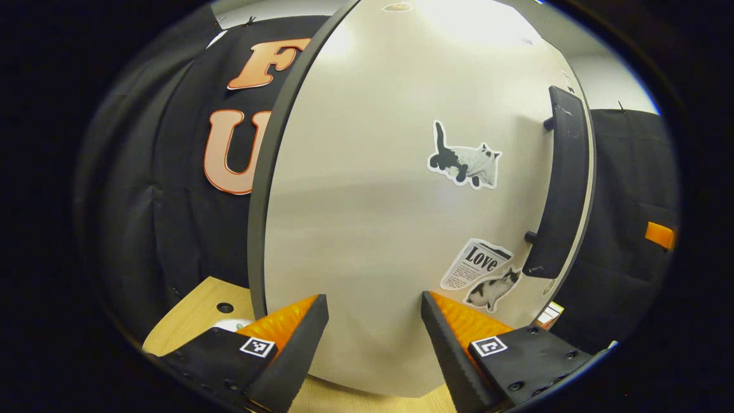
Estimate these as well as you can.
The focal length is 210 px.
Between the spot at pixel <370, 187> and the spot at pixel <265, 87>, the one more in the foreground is the spot at pixel <370, 187>.
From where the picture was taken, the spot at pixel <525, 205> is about one hundred forty-one millimetres away.
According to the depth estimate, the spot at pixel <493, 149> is one hundred thirty-six millimetres from the camera.
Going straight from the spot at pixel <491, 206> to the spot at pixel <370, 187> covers one hundred millimetres.
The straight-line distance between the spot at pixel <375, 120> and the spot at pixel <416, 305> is one hundred seventy-five millimetres.
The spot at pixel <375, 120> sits one hundred thirty-five millimetres from the camera.
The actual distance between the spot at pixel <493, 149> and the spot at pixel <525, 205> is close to sixty-five millimetres.
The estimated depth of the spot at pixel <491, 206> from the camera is one hundred forty-two millimetres.
